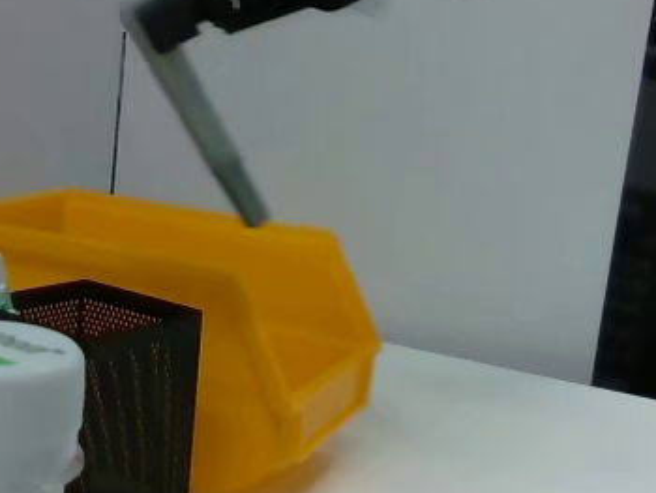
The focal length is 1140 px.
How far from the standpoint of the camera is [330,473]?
2.001 ft

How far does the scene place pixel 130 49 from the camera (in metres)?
0.928

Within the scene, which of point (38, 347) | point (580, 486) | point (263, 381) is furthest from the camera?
point (580, 486)

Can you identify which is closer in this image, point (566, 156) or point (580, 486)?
point (580, 486)

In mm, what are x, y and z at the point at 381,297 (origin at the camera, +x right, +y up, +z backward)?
(42, -40, -916)

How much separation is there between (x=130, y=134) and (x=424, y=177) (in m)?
0.248

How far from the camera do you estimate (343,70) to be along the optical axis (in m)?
0.891

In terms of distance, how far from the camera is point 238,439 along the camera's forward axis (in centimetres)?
54.1

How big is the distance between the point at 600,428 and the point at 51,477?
0.615m

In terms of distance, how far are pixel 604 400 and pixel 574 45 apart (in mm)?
255

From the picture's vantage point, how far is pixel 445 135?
2.892ft

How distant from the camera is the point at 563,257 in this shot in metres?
0.876

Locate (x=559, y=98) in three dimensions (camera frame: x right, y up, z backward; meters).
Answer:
(0.168, 0.109, -0.858)

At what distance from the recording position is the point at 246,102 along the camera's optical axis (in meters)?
0.916

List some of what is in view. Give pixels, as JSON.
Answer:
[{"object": "grey stick", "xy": [214, 137]}]

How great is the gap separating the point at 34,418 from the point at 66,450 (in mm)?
11

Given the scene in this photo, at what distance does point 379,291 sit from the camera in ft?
3.004

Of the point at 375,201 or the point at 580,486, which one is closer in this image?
the point at 580,486
